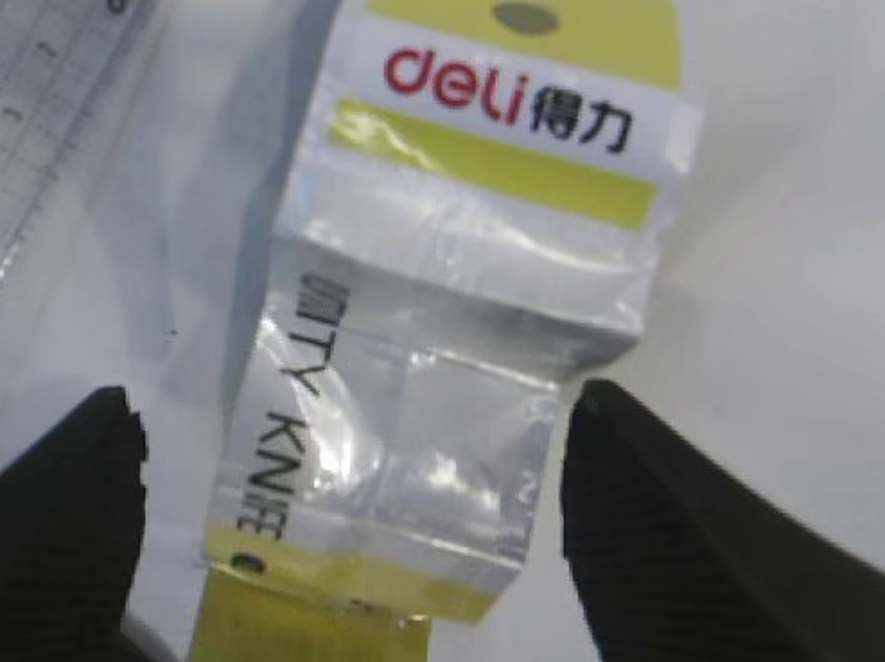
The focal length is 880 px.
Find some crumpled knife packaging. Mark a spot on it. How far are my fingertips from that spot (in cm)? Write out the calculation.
Where the fingertips would meet: pixel (345, 409), depth: about 12.1 cm
Crumpled knife packaging: pixel (467, 277), depth: about 9.2 cm
Forward = object depth - fingertip depth = 9.2 - 12.1 = -2.9 cm
Right of the fingertips: about 1.3 cm
Down from the fingertips: about -2.0 cm
Total distance = sqrt(forward^2 + right^2 + down^2) = sqrt((-2.9)^2 + 1.3^2 + (-2.0)^2) = 3.8 cm
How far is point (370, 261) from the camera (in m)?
0.09
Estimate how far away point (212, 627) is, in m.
0.14
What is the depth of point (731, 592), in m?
0.07
